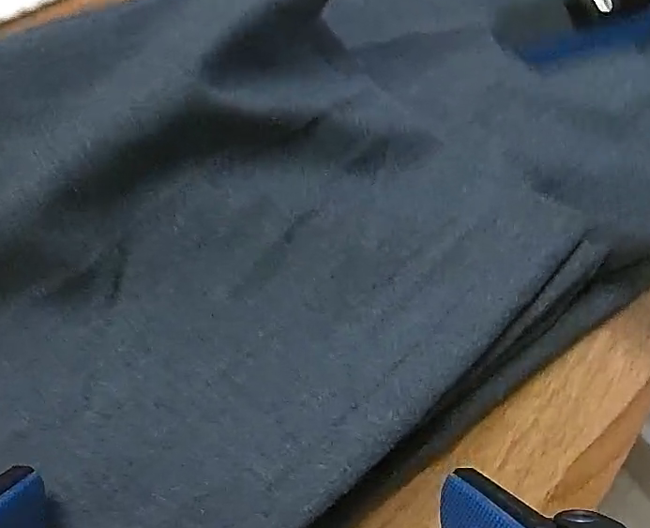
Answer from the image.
Please report the distance between the lens and pixel [238, 177].
approximately 23.6 centimeters

distance from camera to pixel [334, 136]?
approximately 26.0 centimeters

How far away does pixel [425, 445] sit from the point where this was shot?
approximately 20.9 centimeters

Quick sanity check: pixel [401, 67] more than 15 centimeters out from the camera? Yes or no?
yes

Tell me the distance from the camera to pixel [518, 221].
approximately 26.6 centimeters

